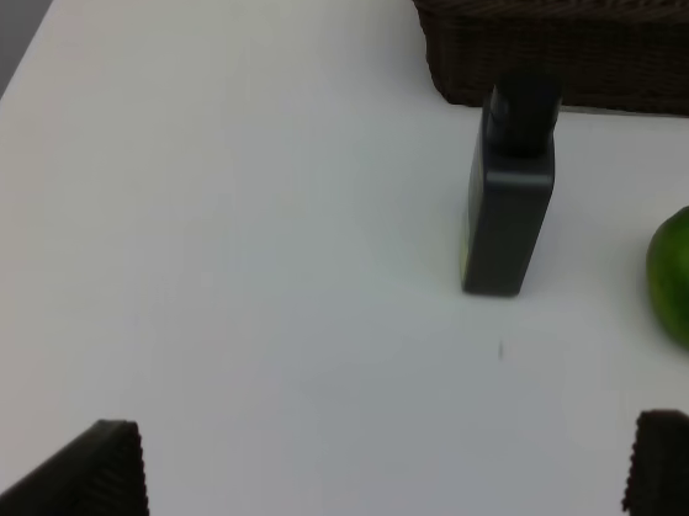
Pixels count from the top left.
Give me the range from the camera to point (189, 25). Depth: 56.9 centimeters.
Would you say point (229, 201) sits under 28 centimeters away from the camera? no
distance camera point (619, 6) The camera is 43.4 centimeters from point (619, 6).
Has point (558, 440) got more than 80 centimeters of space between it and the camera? no
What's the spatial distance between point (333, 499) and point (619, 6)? Somewhere around 31.8 centimeters.
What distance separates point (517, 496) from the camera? That's 36.5 centimeters.
